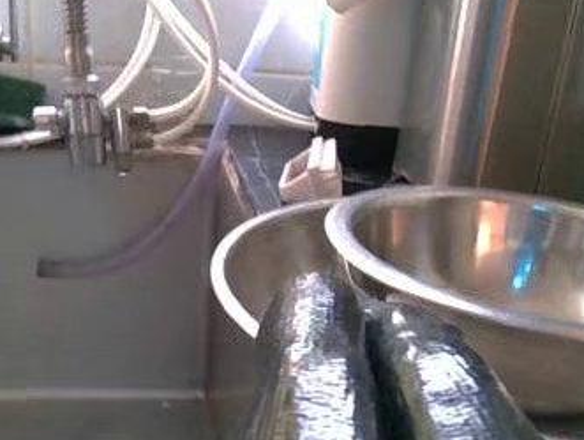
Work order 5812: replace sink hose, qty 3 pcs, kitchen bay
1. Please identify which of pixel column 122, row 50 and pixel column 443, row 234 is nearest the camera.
pixel column 443, row 234
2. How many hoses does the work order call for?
3 pcs
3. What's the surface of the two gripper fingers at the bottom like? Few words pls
shiny, wrinkled, dark silvery wrap
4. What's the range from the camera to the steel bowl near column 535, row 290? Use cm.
24.3
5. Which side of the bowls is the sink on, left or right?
left of the bowls
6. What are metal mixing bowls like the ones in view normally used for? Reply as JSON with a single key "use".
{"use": "mixing or holding food ingredients"}
